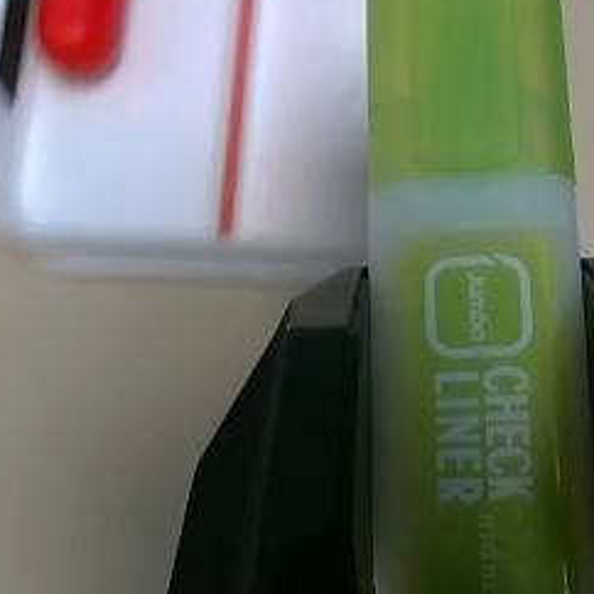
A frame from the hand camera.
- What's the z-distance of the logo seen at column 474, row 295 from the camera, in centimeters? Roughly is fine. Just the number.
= 10
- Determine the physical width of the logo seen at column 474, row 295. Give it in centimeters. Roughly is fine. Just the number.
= 1
